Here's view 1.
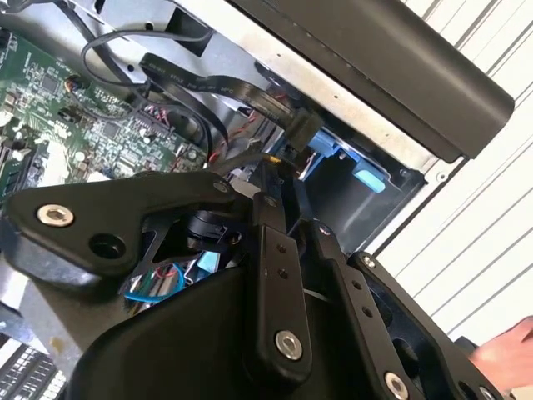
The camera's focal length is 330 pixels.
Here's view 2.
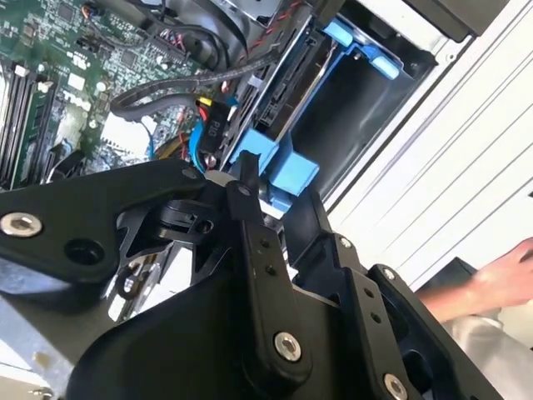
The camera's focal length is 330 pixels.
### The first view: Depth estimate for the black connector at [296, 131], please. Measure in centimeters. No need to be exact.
12 centimeters.

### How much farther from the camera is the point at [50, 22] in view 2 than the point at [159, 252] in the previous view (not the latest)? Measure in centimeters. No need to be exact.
19 centimeters.

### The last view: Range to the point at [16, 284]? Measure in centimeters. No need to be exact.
6 centimeters.

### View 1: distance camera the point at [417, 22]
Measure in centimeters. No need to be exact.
13 centimeters.

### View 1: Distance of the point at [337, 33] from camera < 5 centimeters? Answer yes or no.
No.

